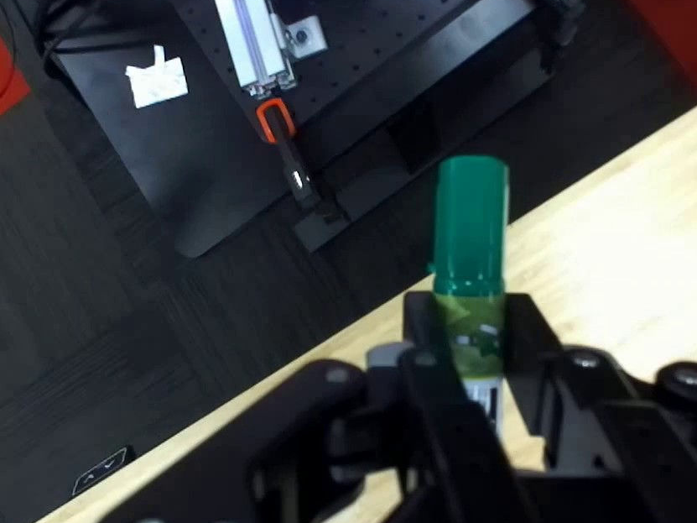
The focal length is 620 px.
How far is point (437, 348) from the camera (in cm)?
13.2
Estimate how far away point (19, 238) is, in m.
1.469
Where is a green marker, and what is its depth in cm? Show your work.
Location: (470, 276)
Opposite edges: (434, 293), (505, 295)
Size in pixels = sqrt((505 - 434)^2 + (295 - 293)^2) = 71 px
Real size ≈ 1.8 cm
Depth = focal length * real size / size in pixels = 620 * 1.8 / 71 = 15.7 cm
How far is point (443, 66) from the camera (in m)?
0.579
